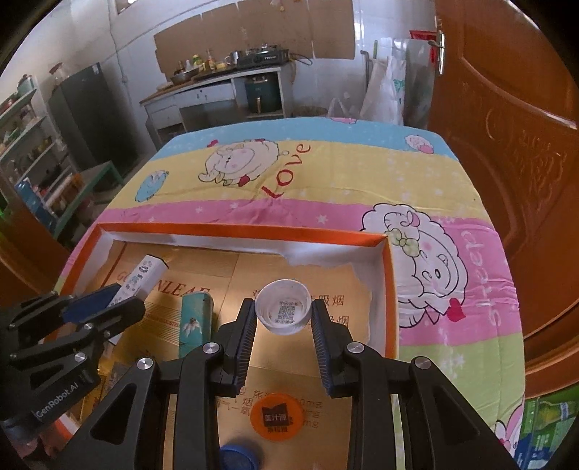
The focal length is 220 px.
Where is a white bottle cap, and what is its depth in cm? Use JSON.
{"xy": [283, 309], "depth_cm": 12.4}
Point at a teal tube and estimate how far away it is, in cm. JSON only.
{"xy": [195, 321], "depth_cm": 13.1}
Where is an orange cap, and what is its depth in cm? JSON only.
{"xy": [277, 415], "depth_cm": 9.5}
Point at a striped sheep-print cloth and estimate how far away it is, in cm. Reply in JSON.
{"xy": [325, 173], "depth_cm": 23.7}
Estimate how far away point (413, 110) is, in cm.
104.2
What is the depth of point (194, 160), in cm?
30.1
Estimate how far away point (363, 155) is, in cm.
25.7
